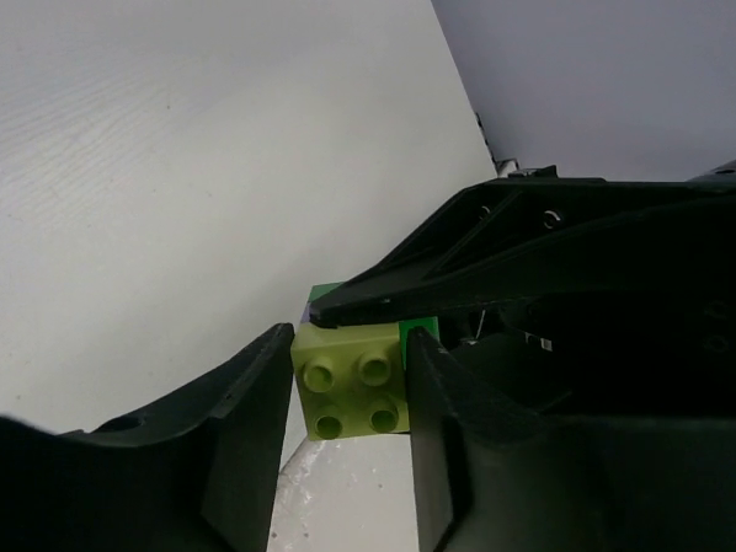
Quick check: how far is the point at (165, 119) from the point at (211, 398)? Report lengths in centimetres. Format: JSON
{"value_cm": 31.4}
Distance from camera to the point at (472, 60) minus distance to the point at (211, 398): what is it? Report lengths in centimetres. Format: JSON
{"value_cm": 57.0}
distance camera the point at (372, 330)
Report lengths in centimetres. Format: JSON
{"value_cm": 13.9}
how much deeper in the frame is the point at (399, 465) than the point at (101, 279)
Report lengths in centimetres. Format: JSON
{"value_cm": 21.4}
Can you tell how far the point at (165, 119) is from the camera? Report lengths in centimetres. Format: JSON
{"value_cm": 34.5}
How far is the point at (245, 54) from me, looking through this camera? Report lengths in centimetres. Format: JSON
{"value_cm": 39.4}
If you stretched a string from the point at (399, 465) straight to the point at (372, 330), how long would it be? Report lengths in centimetres. Format: JSON
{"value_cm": 43.3}
